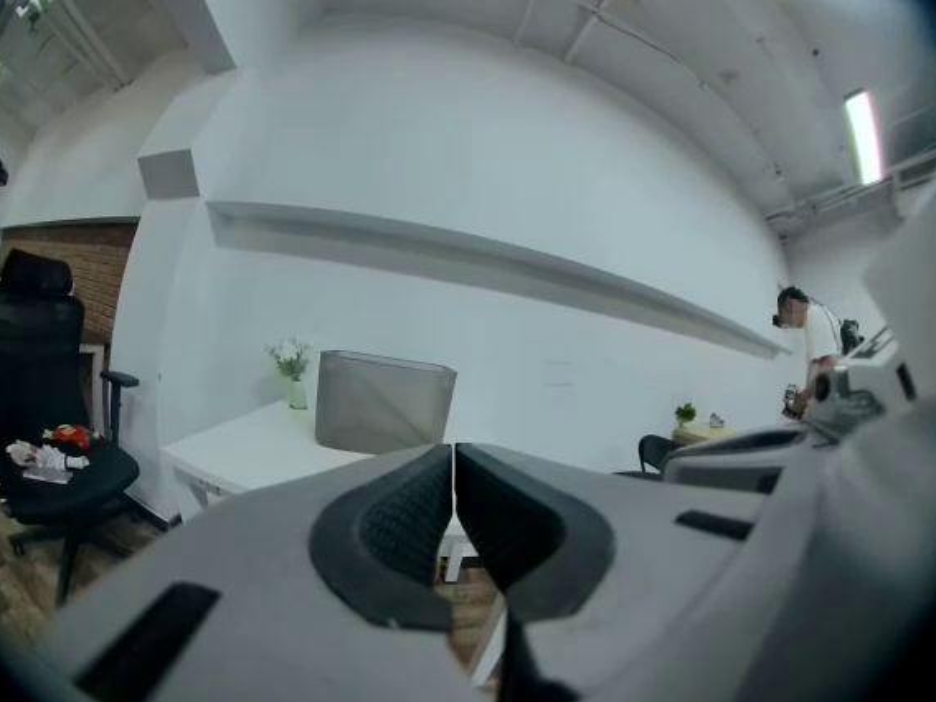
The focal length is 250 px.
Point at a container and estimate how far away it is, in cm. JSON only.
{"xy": [383, 402], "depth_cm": 56.8}
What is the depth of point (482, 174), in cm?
92.1
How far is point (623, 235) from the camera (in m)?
1.028
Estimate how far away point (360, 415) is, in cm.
55.6
